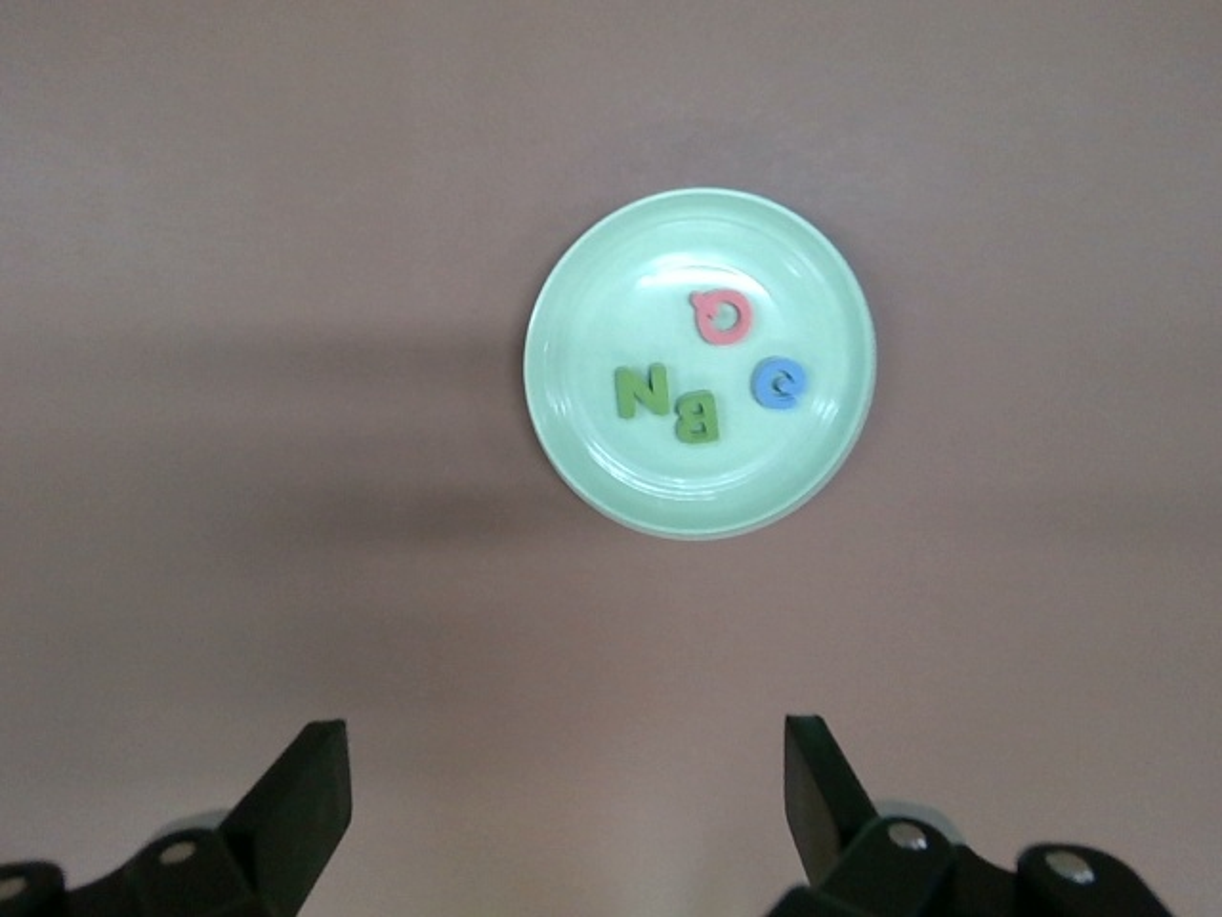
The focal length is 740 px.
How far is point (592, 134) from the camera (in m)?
0.407
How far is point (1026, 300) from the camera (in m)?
0.431
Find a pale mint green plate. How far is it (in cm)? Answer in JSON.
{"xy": [715, 463], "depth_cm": 44.8}
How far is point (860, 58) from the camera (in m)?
0.397
